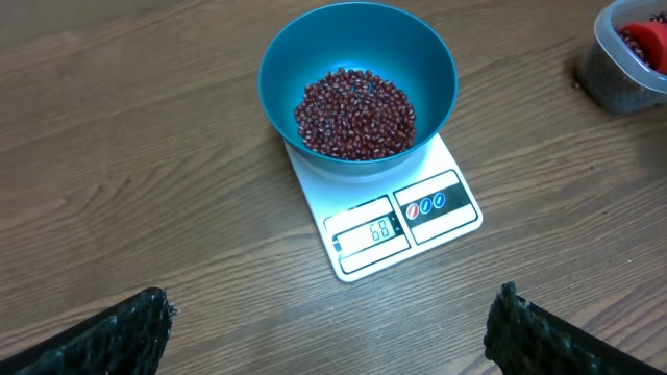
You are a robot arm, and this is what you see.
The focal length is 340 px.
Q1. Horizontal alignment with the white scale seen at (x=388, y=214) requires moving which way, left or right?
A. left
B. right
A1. B

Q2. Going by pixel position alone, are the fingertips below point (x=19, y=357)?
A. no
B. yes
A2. A

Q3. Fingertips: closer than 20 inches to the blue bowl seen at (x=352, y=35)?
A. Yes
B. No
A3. A

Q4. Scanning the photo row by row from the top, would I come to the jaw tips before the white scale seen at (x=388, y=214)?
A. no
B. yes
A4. A

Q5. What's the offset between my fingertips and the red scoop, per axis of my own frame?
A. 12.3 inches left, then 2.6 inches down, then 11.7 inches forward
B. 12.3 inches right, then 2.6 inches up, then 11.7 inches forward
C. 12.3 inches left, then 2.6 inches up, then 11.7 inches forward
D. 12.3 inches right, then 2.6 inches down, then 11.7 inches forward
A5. B

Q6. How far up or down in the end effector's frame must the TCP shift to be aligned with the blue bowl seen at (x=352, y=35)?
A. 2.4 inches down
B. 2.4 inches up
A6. B

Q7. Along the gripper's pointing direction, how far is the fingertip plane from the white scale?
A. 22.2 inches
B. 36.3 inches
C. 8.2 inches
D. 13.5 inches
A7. C

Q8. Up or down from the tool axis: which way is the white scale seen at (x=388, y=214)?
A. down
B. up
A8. A

